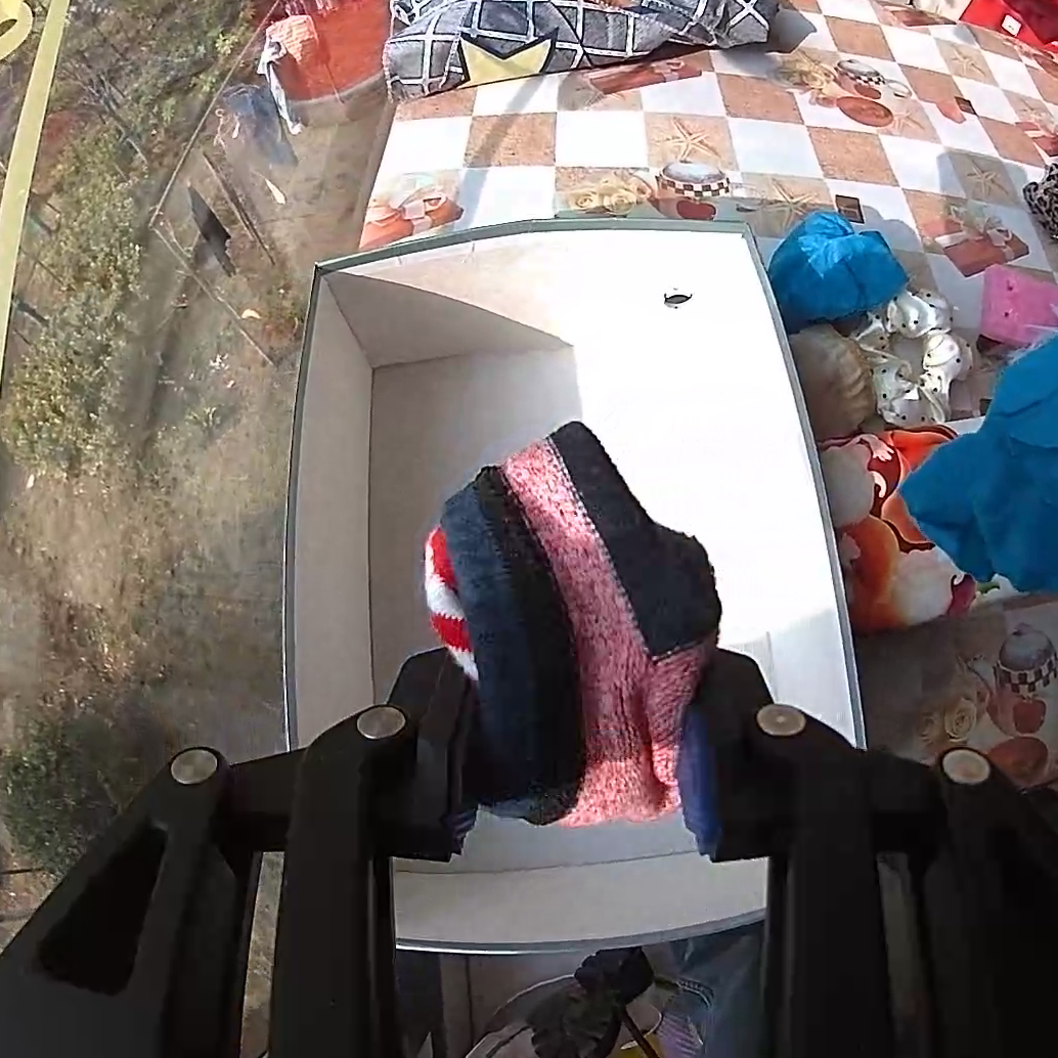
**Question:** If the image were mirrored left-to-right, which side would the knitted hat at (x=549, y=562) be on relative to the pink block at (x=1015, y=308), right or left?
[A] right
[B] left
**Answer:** [A]

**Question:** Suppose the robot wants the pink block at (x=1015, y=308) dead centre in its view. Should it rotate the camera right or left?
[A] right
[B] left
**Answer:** [A]

